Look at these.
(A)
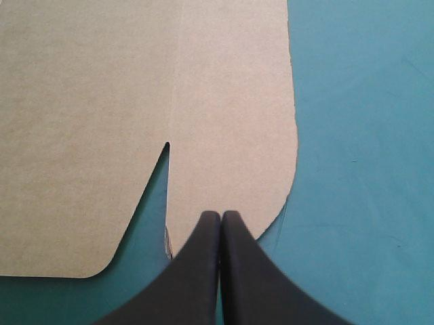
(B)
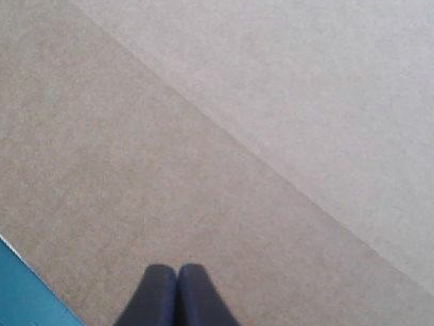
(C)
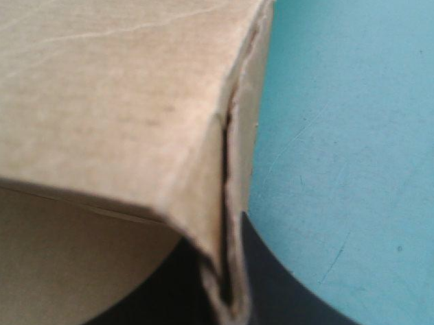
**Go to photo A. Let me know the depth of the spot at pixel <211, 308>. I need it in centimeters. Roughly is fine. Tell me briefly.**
Roughly 6 cm.

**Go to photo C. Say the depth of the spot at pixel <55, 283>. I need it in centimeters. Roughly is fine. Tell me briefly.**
Somewhere near 24 cm.

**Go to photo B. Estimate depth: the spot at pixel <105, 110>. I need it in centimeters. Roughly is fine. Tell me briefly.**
Roughly 23 cm from the viewpoint.

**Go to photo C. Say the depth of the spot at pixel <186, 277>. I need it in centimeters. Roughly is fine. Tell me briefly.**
That's 8 cm.

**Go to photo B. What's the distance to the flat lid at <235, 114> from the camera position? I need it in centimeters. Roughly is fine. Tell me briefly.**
The flat lid at <235, 114> sits about 23 cm away.

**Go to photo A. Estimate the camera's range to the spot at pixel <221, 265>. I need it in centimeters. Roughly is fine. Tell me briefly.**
I'd say 10 cm.

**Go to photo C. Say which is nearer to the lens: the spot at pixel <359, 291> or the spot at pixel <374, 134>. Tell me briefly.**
Closer: the spot at pixel <359, 291>

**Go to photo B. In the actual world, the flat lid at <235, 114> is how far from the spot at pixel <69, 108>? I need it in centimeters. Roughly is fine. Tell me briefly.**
Best guess: 7 cm.

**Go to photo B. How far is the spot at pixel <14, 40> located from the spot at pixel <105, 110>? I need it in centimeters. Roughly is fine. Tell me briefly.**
That's roughly 6 cm.

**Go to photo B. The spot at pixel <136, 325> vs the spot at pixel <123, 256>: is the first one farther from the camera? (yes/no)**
no

